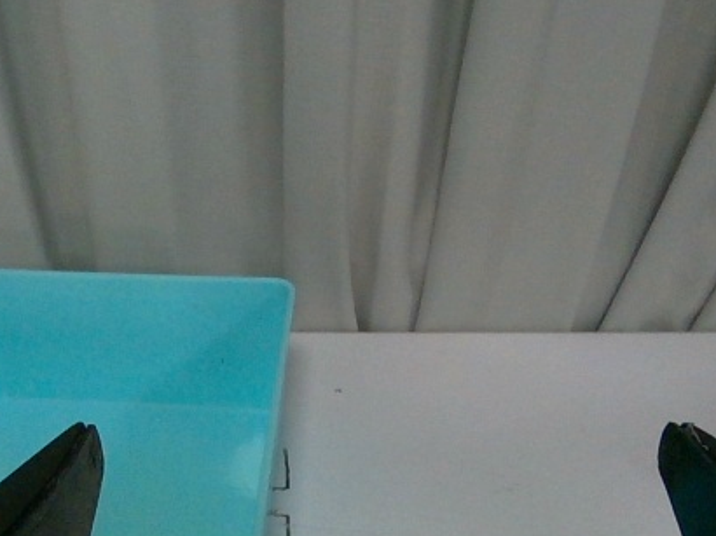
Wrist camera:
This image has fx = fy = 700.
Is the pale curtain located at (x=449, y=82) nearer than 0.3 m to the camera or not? no
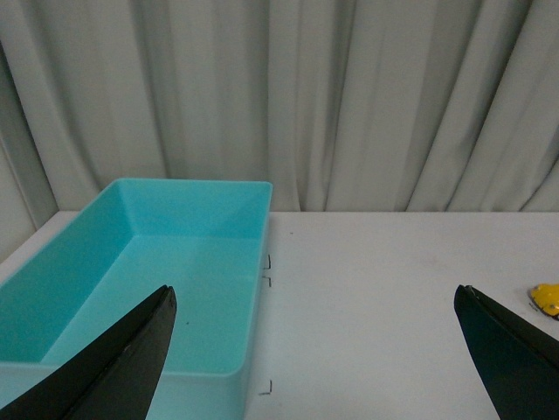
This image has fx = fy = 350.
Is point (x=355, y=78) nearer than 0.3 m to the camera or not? no
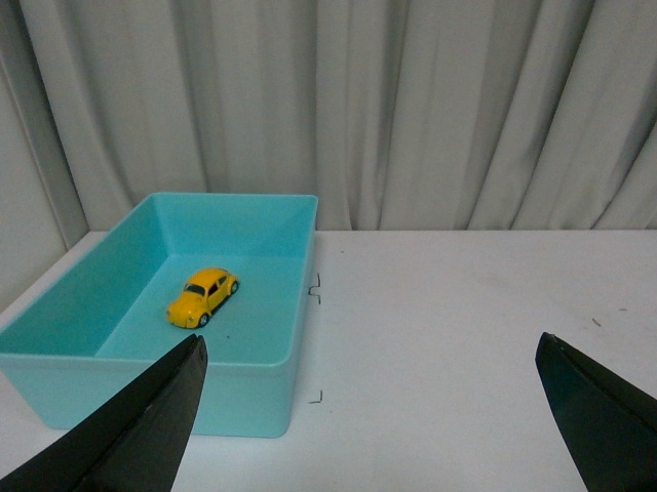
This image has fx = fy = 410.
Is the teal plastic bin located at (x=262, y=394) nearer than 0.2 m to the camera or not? no
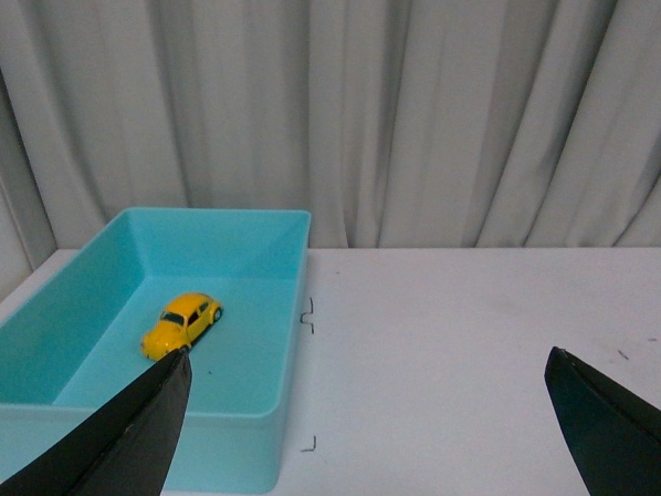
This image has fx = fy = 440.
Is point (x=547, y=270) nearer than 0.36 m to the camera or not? no
